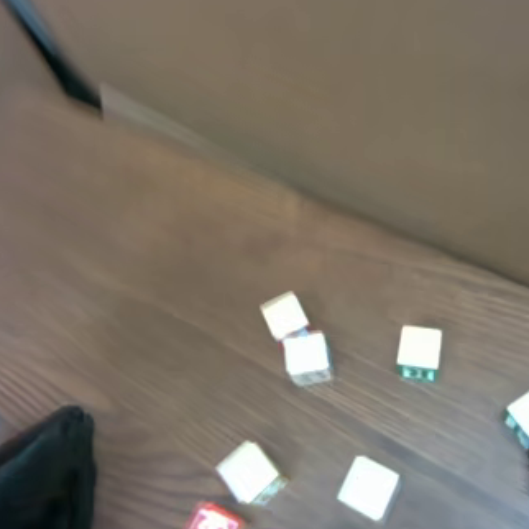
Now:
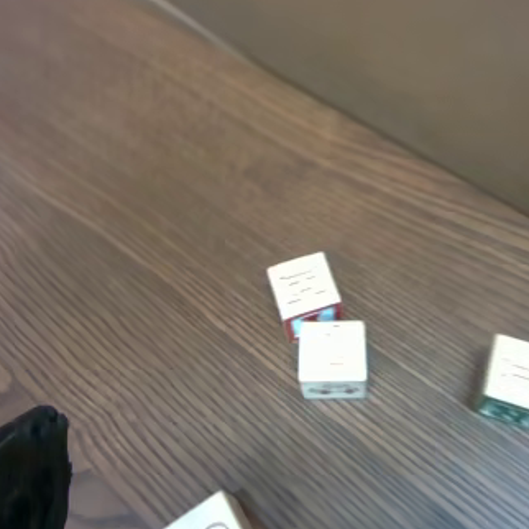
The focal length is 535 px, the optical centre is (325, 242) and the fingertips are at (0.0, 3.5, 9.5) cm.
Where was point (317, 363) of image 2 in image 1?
[297, 361]
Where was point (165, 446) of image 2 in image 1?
[217, 428]
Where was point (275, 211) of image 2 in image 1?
[263, 270]
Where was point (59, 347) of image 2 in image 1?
[141, 380]
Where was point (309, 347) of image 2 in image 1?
[291, 353]
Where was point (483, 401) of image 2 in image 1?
[401, 368]
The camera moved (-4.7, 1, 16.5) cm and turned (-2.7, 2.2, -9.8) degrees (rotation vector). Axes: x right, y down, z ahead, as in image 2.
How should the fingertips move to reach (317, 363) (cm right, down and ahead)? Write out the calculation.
In image 1: (297, 361)
Lens distortion: small
Corrected for the turn = (297, 361) rotated by (2.7, -2.2, 9.8) degrees = (259, 327)
Parallax in x = 259 - 317 = -58 px
Pixels from centre = 259 - 325 = -66 px
Depth = (focal length × move right - pixels from centre × move ahead) / parallax = (535 × (-4.7) - (-66) × 16.5) / (-58) = (-2514.5 - (-1089)) / (-58) = -1425.5 / (-58) = 24.6 cm
Right of the camera = (x - centre x) × depth / focal length = (317 - 325) × 24.6 / 535 = -0.4 cm
Down from the camera = (y - centre y) × depth / focal length = (363 - 242) × 24.6 / 535 = 5.6 cm
Offset = (right, down, depth) - fingertips = (-0.4, 5.6, 24.6) - (0.0, 3.5, 9.5) = (-0.4, 2.1, 15.1) cm
If I closed now, would that point be between the fingertips? no
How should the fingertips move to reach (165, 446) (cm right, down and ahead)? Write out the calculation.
In image 1: (217, 428)
Lens distortion: small
Corrected for the turn = (217, 428) rotated by (2.7, -2.2, 9.8) degrees = (169, 379)
Parallax in y = 379 - 446 = -67 px
Pixels from centre = 379 - 242 = 137 px
Depth = (focal length × move down - pixels from centre × move ahead) / parallax = (535 × 1 - 137 × 16.5) / (-67) = (535 - 2260.5) / (-67) = -1725.5 / (-67) = 25.8 cm
Right of the camera ≈ -7.8 cm
Down from the camera ≈ 9.9 cm
Offset = (right, down, depth) - fingertips = (-7.8, 9.9, 25.8) - (0.0, 3.5, 9.5) = (-7.8, 6.4, 16.3) cm
If I closed now, would that point be between the fingertips? no
